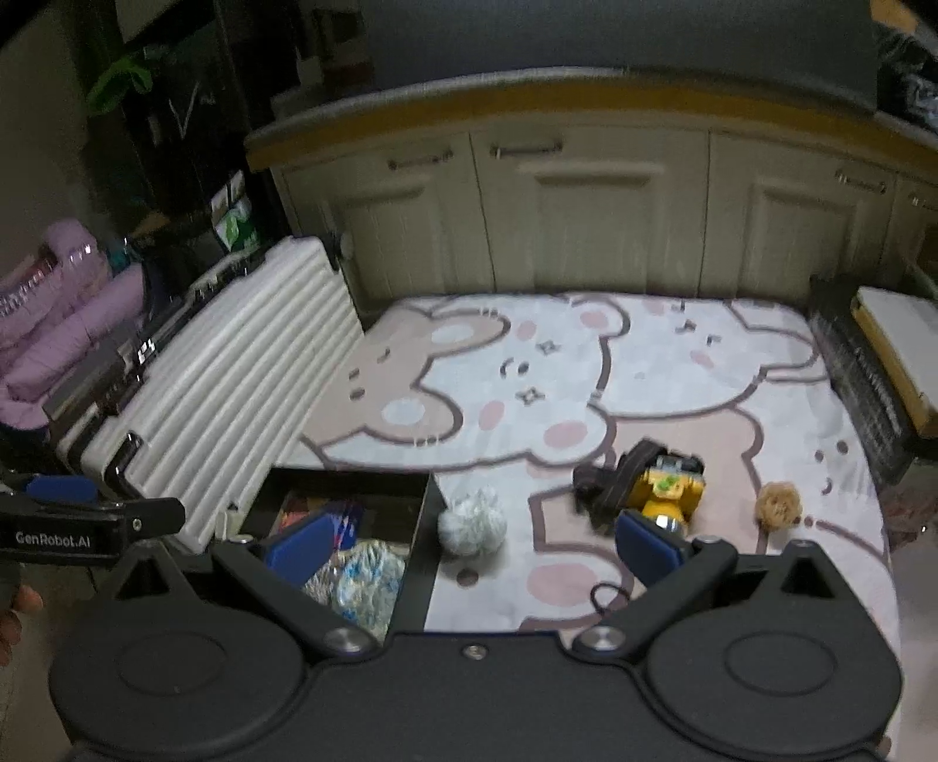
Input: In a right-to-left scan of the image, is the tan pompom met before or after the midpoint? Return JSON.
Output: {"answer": "before"}
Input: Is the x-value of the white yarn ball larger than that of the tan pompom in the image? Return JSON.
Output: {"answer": "no"}
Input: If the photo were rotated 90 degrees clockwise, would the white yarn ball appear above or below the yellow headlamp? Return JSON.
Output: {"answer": "above"}
